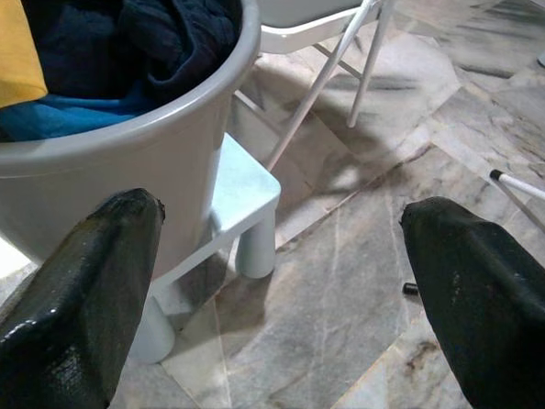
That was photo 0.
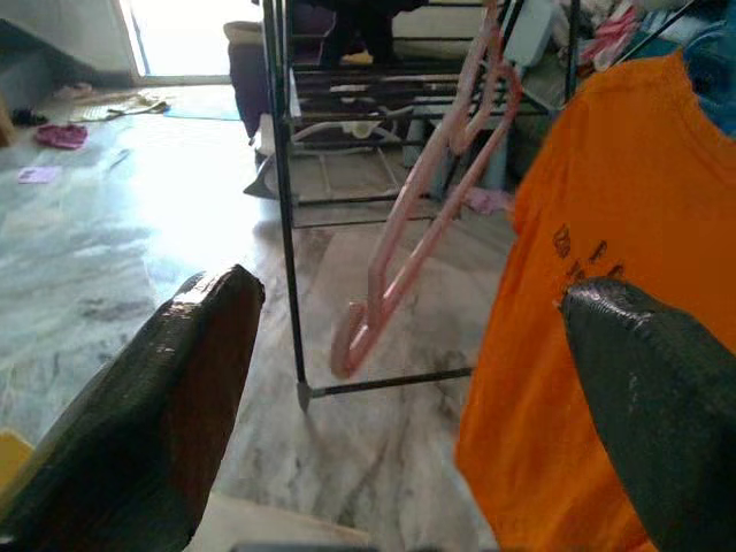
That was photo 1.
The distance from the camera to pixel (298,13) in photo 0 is 0.643 m.
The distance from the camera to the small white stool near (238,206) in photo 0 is 0.564 m.
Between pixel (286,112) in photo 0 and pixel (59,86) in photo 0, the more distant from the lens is pixel (286,112) in photo 0.
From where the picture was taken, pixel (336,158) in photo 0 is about 1.047 m away.
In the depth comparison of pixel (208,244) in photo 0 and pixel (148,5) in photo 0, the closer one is pixel (148,5) in photo 0.
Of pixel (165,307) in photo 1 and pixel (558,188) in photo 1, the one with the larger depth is pixel (558,188) in photo 1.
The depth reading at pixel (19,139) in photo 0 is 0.203 m.
